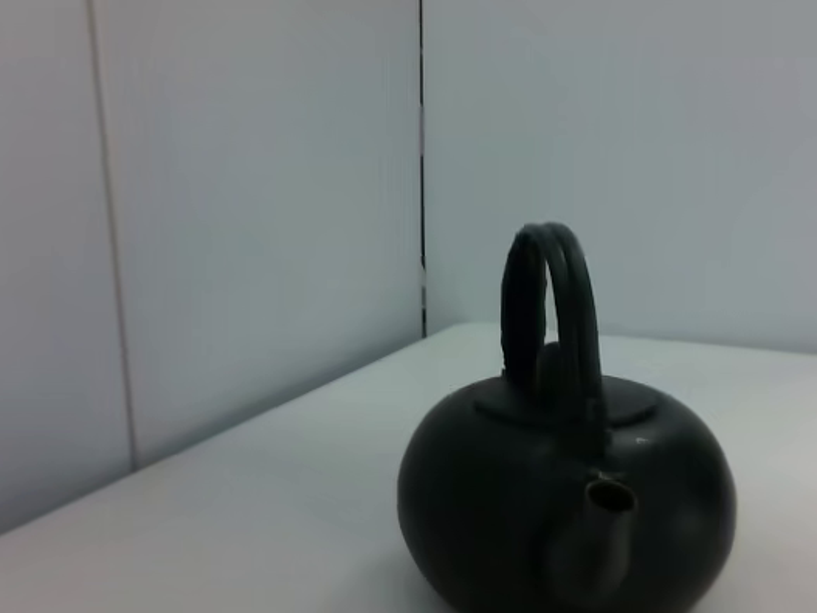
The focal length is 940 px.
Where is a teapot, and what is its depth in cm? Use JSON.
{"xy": [571, 520], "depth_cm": 31.5}
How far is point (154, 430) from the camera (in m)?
0.595
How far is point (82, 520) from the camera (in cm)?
49.6
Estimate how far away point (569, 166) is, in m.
0.823
